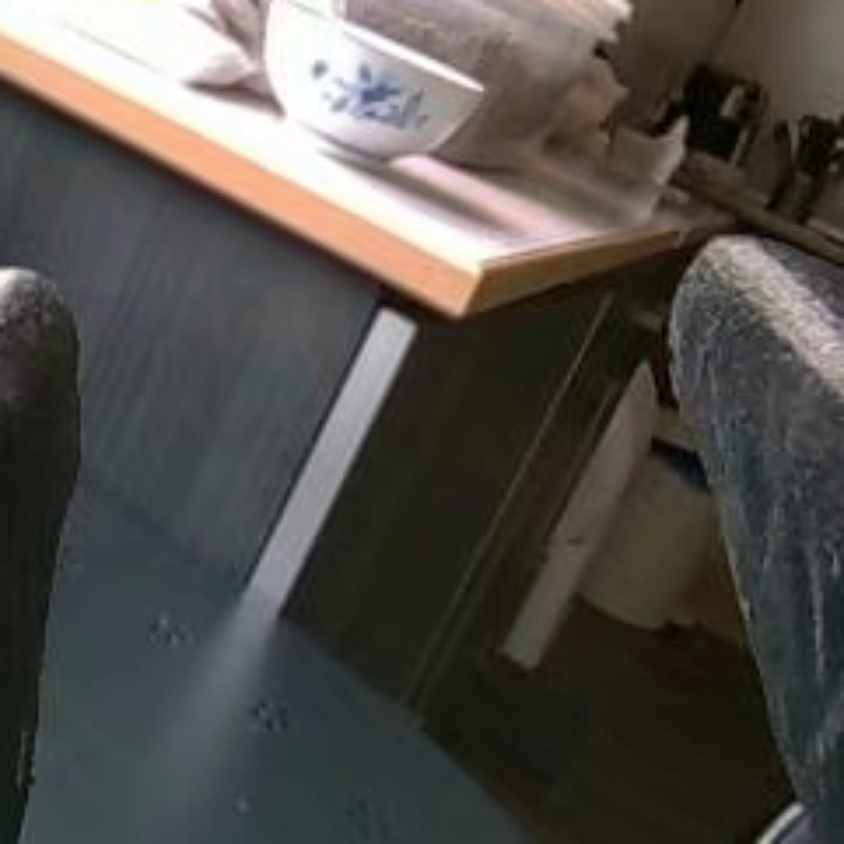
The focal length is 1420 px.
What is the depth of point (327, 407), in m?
0.640
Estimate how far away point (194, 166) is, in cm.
65.8
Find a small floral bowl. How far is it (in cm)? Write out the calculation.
Pixel: (348, 85)
Edges: (264, 49), (452, 135)
Span in the image = sqrt((452 - 264)^2 + (135 - 49)^2) = 207 px
Physical span ≈ 10.6 cm
Depth = focal length * physical span / span in the image = 1420 * 10.6 / 207 = 72.7 cm
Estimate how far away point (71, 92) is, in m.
0.680
